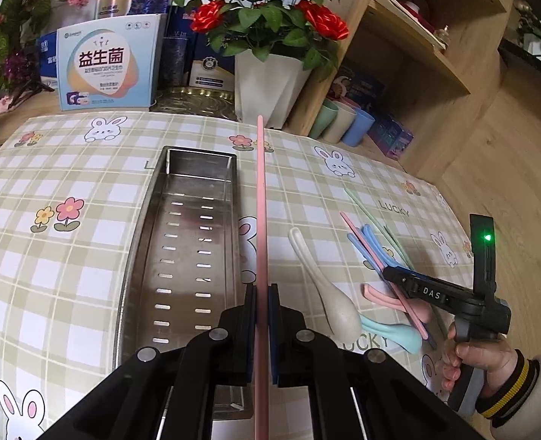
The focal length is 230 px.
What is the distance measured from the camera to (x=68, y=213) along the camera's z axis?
19.9cm

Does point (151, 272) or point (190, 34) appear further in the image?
point (190, 34)

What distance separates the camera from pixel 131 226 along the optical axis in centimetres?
22.3

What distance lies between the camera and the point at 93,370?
4.67 inches

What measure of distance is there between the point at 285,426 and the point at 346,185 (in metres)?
0.387

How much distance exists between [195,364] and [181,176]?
0.897 ft

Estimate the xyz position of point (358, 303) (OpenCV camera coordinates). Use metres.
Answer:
(0.106, 0.099, 0.252)

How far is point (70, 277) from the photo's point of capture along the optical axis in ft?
0.522

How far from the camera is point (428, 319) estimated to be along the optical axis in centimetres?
25.8

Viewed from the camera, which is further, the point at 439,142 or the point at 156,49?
the point at 439,142

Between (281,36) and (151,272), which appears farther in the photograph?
(281,36)

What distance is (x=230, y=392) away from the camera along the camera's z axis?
0.150m

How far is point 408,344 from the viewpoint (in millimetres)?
220

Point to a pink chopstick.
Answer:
(260, 213)

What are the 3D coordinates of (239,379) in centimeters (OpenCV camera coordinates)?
(-1.0, 5.2, 6.3)

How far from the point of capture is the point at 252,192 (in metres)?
0.318

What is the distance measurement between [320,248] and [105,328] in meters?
0.255
